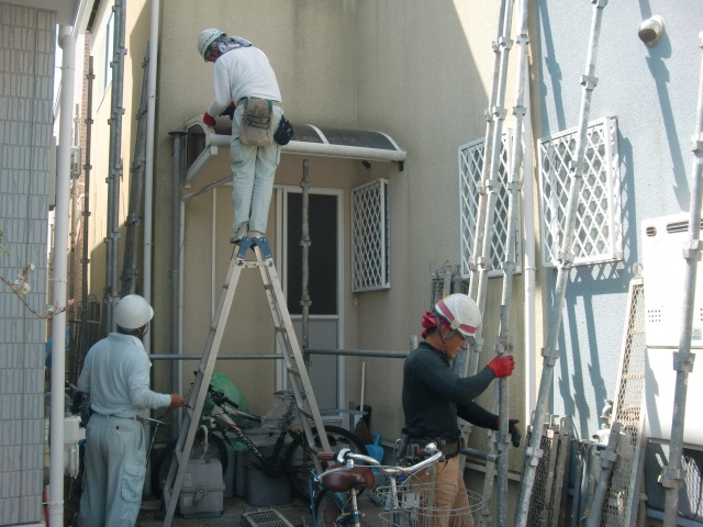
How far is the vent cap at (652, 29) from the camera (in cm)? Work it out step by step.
Edges: (651, 16), (651, 47)
True size ≈ 15.6 cm
Apparent size = 47 − 16 = 31 px
Focal length ≈ 770 px
Depth = focal length × true size ÷ apparent size = 770 × 15.6 ÷ 31 = 387.5 cm
